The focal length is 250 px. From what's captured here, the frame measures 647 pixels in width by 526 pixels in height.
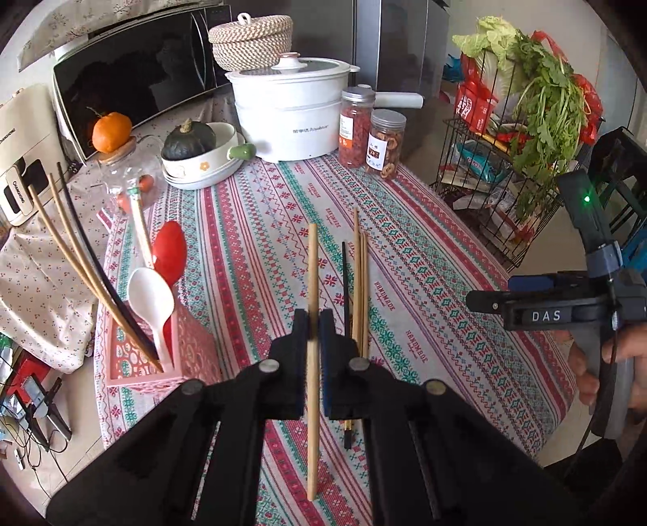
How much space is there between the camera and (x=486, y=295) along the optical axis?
0.537 ft

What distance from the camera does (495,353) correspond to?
211 mm

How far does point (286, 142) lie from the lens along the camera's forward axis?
0.403 metres

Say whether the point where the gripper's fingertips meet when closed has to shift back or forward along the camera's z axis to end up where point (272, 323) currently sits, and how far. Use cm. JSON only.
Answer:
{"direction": "forward", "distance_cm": 13.1}

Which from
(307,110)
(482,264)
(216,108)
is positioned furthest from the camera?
(216,108)

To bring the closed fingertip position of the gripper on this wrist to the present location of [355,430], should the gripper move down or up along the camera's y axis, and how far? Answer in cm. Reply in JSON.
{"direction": "down", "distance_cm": 12.9}

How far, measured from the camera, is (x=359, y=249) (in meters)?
0.317

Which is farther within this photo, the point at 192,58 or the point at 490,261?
the point at 192,58

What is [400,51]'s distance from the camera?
0.500 metres

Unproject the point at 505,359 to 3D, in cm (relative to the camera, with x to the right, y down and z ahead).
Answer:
(22.4, 12.2, 20.4)

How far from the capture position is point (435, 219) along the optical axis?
351 mm

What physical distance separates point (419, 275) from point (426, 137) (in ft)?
3.778

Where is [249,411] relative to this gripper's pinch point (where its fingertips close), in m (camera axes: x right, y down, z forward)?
(-0.017, 0.008, -0.074)

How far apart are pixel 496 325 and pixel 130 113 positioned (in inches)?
29.25

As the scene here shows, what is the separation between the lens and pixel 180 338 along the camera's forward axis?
0.514 feet

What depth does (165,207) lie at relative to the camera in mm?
385

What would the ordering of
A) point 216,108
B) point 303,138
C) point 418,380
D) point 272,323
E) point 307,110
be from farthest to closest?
point 216,108
point 303,138
point 307,110
point 272,323
point 418,380

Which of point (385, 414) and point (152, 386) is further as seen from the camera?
point (152, 386)

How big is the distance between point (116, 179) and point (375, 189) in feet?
1.514

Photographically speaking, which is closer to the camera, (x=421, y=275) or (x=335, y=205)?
(x=421, y=275)

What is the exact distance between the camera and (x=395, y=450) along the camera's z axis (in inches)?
1.71

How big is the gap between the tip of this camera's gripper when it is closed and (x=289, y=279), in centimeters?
16.9

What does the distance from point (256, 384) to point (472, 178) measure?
55.7cm

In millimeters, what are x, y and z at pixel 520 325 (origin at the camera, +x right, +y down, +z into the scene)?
(128, 44, 109)

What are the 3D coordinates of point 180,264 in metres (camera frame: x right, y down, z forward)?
(-0.092, 0.007, 0.158)

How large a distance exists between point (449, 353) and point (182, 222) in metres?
0.414

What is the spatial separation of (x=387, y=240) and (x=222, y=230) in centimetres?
23.5
